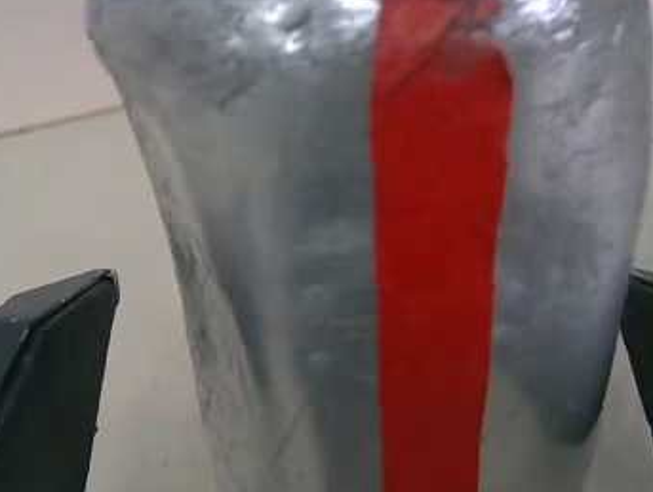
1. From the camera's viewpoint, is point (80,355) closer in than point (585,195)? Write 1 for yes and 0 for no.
0
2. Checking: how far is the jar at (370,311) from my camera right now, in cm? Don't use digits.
six centimetres
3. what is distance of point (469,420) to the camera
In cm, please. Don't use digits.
seven centimetres
